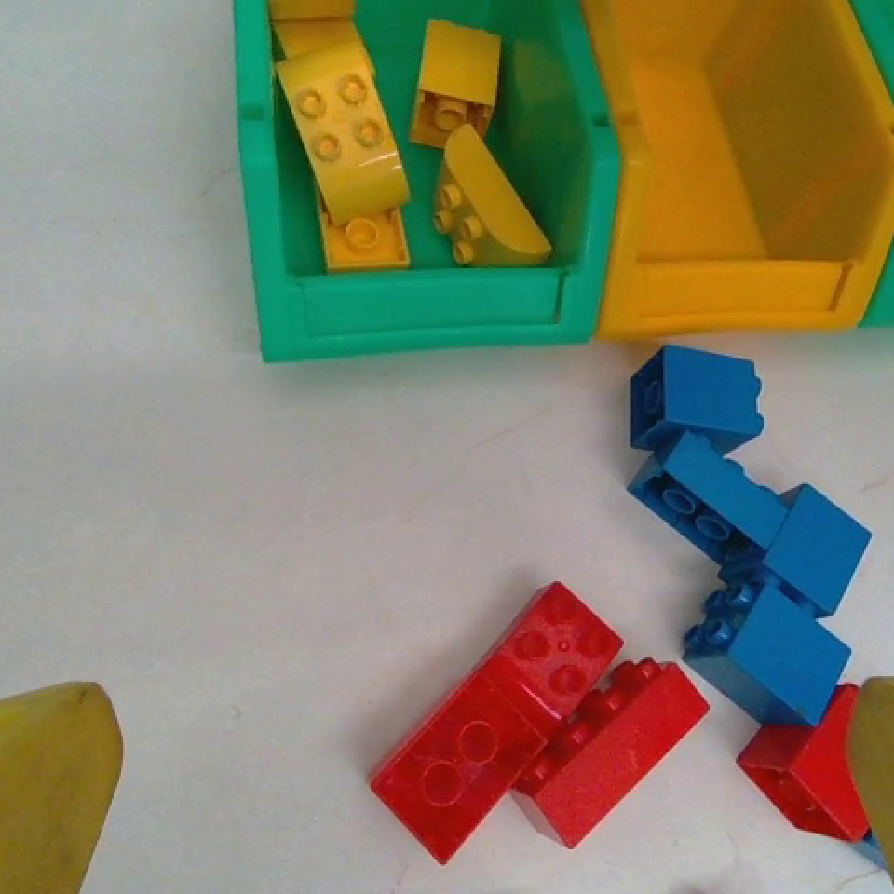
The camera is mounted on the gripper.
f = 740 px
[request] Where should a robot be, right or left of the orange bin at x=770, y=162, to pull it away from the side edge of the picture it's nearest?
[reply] left
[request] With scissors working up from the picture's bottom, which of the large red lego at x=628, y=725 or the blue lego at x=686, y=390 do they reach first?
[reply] the large red lego
